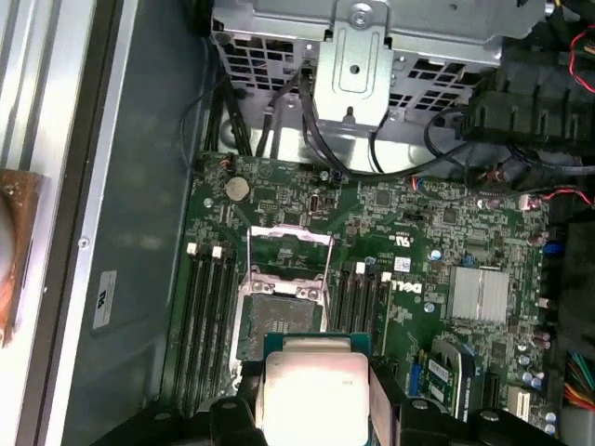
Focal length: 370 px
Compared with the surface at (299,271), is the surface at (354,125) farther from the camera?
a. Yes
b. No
b
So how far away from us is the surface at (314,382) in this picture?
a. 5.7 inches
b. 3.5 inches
a
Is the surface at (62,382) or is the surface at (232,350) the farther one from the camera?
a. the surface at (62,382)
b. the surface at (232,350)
b
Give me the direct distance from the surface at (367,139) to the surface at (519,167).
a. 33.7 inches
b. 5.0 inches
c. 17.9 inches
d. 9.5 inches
b
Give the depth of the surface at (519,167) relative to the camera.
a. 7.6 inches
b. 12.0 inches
b
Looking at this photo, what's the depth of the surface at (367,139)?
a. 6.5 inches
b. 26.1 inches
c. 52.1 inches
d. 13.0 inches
d
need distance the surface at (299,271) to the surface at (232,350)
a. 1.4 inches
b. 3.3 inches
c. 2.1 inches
b
